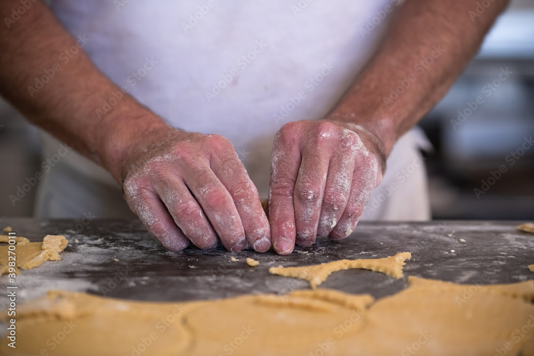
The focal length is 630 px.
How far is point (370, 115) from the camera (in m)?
0.60
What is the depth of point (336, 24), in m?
0.66
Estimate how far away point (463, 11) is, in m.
0.68
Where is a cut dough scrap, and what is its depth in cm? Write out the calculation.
Location: (336, 266)
Edge pixels: (272, 273), (410, 257)
Size in the image = √((410 − 272)² + (273 − 257)²) = 139 px
True size ≈ 10.5 cm
Depth = focal length × true size / size in the image = 630 × 10.5 / 139 = 47.6 cm
